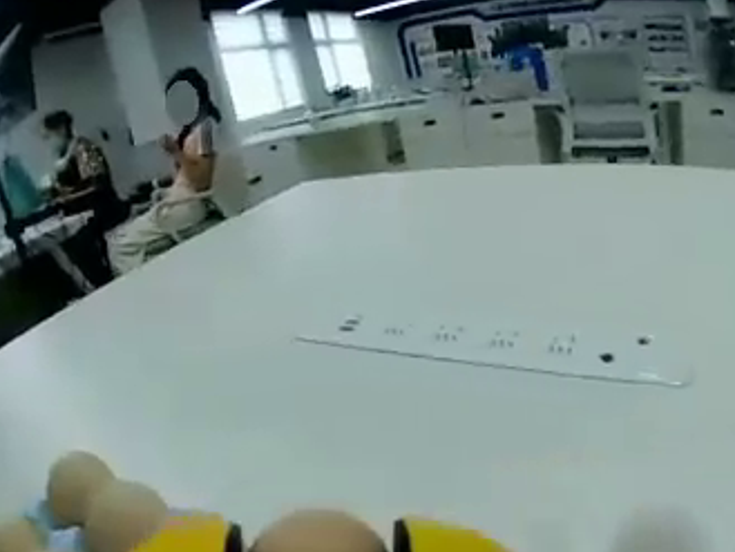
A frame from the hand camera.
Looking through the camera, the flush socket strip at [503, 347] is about 12.3 in away.
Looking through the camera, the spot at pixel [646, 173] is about 25.4 in away.
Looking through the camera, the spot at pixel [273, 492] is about 9.0 in away.
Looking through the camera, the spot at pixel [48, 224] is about 74.3 in away.
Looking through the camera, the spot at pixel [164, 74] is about 144.0 in away.
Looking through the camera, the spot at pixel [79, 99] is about 153.8 in away.
